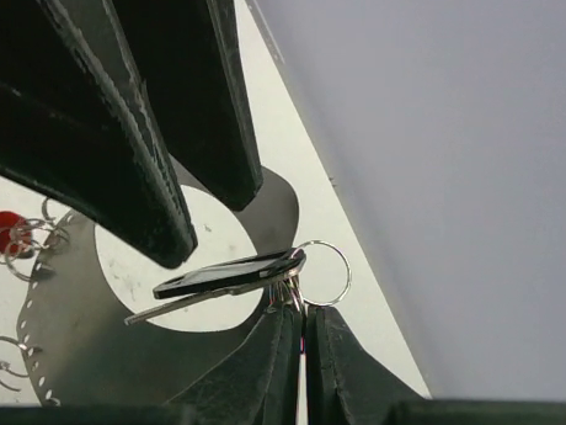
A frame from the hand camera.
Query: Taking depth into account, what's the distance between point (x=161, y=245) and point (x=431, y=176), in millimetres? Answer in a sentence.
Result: The distance is about 676 millimeters.
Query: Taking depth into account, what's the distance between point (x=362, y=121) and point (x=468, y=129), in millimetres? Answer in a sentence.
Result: The distance is about 165 millimeters.
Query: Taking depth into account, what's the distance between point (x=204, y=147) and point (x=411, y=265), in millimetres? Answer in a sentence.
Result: The distance is about 682 millimeters.
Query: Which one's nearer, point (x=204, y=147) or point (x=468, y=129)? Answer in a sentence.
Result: It's point (x=204, y=147).
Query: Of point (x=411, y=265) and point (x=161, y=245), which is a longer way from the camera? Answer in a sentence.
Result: Point (x=411, y=265) sits farther back.
